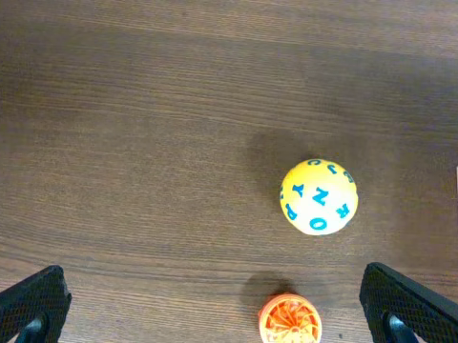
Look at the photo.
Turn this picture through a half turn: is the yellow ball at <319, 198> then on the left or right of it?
Left.

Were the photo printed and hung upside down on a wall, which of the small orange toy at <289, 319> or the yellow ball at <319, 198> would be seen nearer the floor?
The yellow ball.

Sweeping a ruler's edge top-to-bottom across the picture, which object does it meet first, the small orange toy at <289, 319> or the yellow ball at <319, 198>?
The yellow ball.

